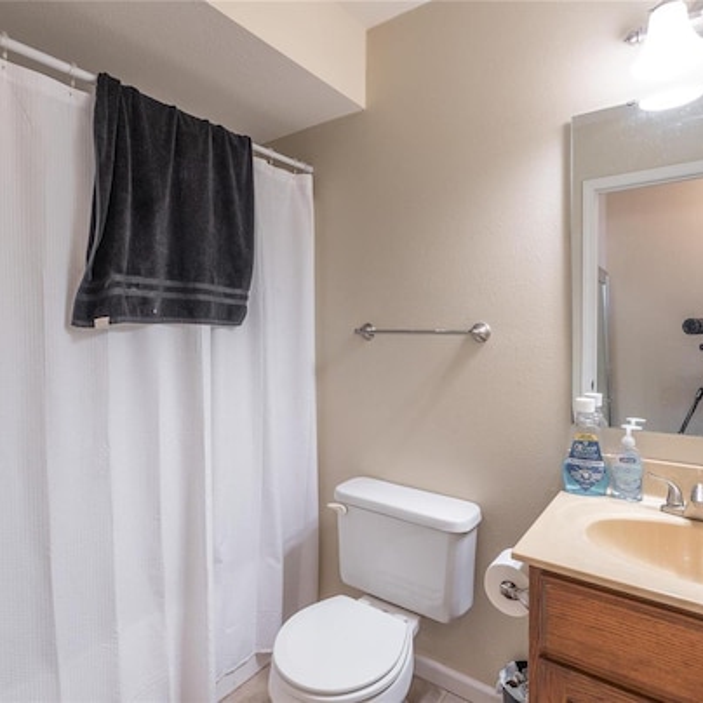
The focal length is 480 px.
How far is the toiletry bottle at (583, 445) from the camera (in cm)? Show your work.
Edges: (585, 395), (585, 495)
Real size ~ 27.0 cm
Size in pixels = 495 - 395 = 100 px
Depth = focal length * real size / size in pixels = 480 * 27.0 / 100 = 129.6 cm
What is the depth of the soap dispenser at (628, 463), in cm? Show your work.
Edges: (628, 423), (628, 501)
Real size ~ 20.1 cm
Size in pixels = 501 - 423 = 78 px
Depth = focal length * real size / size in pixels = 480 * 20.1 / 78 = 123.7 cm
